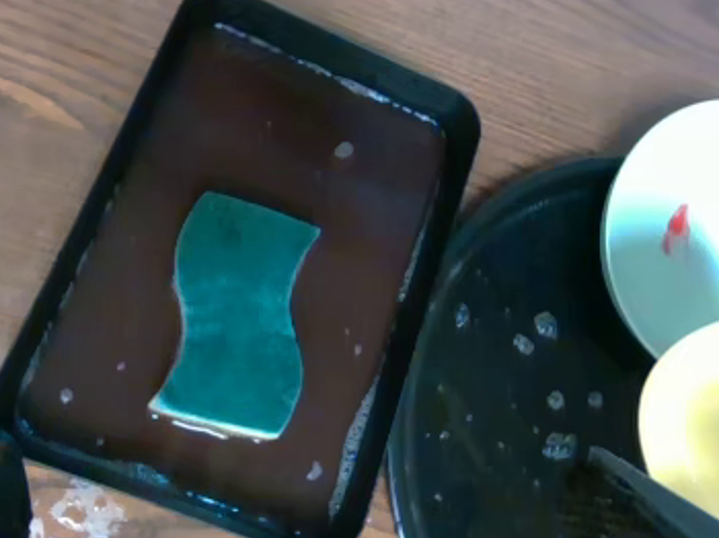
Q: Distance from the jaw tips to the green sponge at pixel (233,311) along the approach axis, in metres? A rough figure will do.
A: 0.23 metres
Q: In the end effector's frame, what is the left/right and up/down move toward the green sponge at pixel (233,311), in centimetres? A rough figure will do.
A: left 3 centimetres and down 12 centimetres
